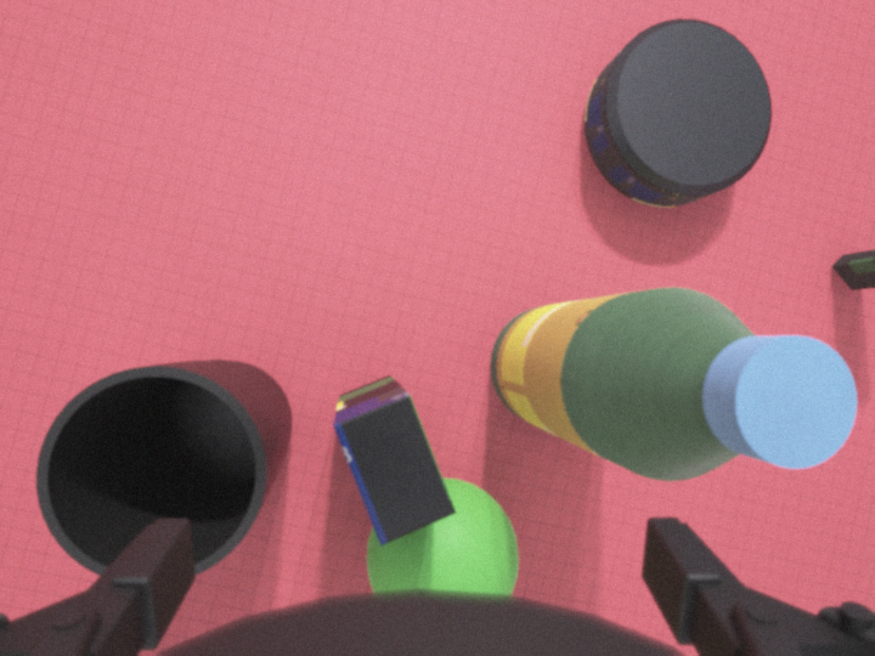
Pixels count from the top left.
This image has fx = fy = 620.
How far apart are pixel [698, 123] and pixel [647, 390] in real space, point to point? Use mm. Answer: 180 millimeters.
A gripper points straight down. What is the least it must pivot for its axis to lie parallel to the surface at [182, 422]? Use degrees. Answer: 90°.
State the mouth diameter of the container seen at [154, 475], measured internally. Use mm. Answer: 59 millimeters.
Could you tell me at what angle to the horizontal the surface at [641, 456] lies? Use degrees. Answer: 64°.
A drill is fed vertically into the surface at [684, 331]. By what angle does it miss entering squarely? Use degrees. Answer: 64°.
